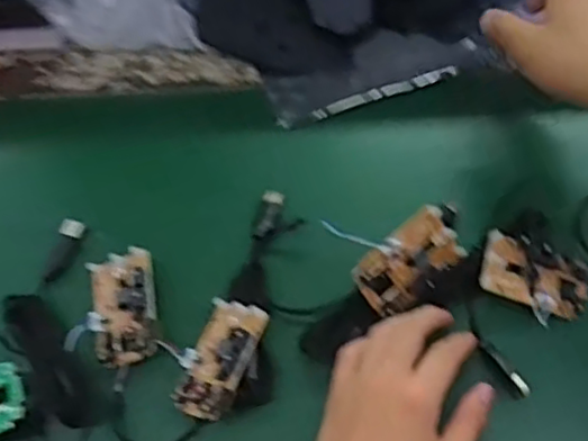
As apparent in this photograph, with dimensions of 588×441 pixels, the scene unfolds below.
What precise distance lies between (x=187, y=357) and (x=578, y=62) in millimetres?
318

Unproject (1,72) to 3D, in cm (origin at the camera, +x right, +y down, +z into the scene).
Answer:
(-23.7, -11.9, 66.6)

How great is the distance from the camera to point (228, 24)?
67.1 cm

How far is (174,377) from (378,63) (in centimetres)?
31.0

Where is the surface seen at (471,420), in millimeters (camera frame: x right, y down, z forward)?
(112, 126, 438)

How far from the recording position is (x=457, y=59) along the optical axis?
625mm

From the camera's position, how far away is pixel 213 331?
20.15 inches

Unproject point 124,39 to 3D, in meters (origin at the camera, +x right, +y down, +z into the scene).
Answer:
(-0.134, -0.145, 0.645)

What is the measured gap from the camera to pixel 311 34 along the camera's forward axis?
0.63m

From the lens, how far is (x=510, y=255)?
1.618 ft

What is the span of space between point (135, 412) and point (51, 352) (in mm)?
70

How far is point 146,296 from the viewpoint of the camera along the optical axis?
20.53 inches

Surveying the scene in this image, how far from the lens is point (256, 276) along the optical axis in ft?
1.74

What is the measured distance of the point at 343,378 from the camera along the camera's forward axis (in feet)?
1.51

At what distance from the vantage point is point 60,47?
68.5 cm

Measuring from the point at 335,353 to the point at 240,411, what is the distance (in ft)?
0.25
